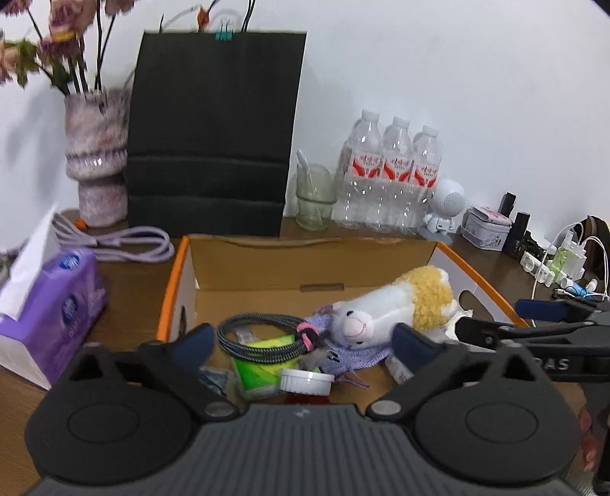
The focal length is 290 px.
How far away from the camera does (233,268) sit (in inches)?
12.39

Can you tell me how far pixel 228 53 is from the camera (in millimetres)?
321

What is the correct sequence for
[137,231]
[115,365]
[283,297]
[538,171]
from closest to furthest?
[115,365], [283,297], [137,231], [538,171]

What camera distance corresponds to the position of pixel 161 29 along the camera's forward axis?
1.005 feet

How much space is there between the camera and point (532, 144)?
52.6 cm

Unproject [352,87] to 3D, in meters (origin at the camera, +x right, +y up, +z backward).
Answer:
(0.090, 0.308, -0.453)

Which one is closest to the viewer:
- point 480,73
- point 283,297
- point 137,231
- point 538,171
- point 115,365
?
point 115,365

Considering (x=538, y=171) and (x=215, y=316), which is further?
(x=538, y=171)

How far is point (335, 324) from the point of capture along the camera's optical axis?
0.248 metres

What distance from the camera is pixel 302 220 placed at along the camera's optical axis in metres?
0.518

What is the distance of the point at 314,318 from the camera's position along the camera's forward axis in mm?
276

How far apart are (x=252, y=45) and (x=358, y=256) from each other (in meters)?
0.330

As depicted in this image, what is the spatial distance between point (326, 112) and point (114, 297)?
17.80 inches

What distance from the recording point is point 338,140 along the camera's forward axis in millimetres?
504

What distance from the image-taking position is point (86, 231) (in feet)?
1.295

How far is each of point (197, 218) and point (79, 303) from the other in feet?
0.790

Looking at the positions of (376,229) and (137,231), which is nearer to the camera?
(137,231)

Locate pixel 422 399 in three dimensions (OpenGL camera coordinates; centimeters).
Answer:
(3.1, -3.7, -6.3)

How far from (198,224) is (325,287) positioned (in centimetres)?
22.2

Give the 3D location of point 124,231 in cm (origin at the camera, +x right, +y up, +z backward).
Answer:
(-28.0, 3.8, -38.1)

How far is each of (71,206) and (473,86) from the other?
0.924 metres

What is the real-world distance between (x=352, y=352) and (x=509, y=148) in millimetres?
651

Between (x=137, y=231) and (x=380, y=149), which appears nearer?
(x=137, y=231)
